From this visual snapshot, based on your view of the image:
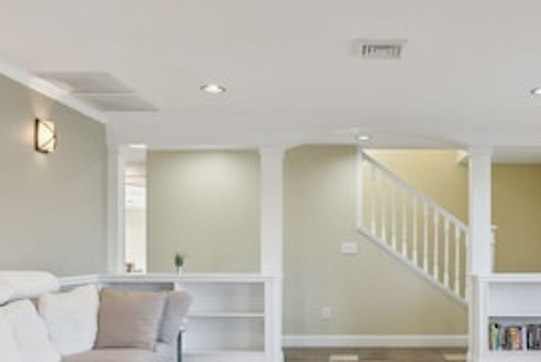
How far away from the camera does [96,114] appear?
575 centimetres

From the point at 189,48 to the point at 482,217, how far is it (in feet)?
10.7

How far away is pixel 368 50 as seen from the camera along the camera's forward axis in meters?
3.55

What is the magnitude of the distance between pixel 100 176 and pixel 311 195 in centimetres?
239

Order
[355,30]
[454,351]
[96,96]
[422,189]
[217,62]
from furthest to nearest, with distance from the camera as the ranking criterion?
[422,189]
[454,351]
[96,96]
[217,62]
[355,30]

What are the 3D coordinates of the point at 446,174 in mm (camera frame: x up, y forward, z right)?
(93, 7724, 2312)

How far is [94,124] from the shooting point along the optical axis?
5.78m

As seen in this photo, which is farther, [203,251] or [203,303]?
[203,251]

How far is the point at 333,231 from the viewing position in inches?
278

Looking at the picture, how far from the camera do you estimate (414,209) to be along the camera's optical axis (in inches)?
277

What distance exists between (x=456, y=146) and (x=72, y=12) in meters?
3.66

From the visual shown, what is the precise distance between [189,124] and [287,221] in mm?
1895

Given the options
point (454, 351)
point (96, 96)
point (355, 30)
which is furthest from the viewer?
point (454, 351)

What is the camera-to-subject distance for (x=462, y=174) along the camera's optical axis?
304 inches

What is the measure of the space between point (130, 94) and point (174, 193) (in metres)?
2.45

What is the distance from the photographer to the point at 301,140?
19.0ft

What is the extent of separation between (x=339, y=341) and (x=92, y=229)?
3.01 m

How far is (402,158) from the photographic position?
7810 mm

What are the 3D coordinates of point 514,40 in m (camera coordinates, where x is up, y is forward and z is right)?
(0.78, 3.30, 1.36)

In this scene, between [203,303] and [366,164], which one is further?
[366,164]

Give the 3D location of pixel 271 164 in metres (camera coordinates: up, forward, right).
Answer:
(0.14, 5.86, 0.04)

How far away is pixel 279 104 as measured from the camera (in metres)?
5.03

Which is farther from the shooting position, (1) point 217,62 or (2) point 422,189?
(2) point 422,189
